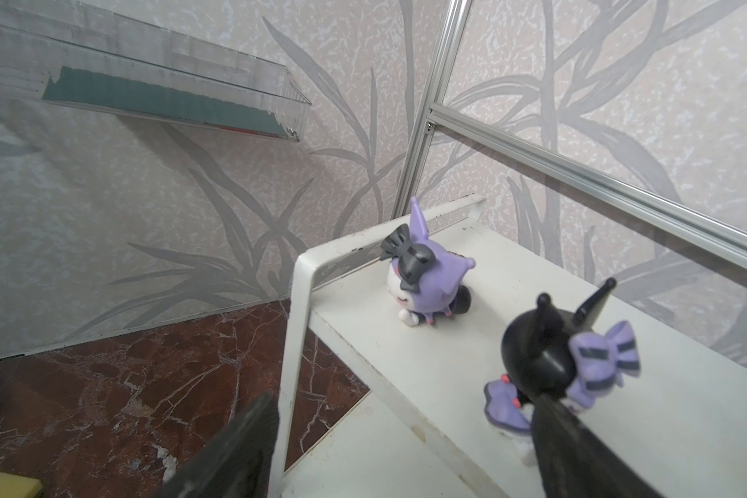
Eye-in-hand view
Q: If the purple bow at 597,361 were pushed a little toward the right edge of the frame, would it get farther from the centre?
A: Yes
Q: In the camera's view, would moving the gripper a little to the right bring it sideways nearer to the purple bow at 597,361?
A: Yes
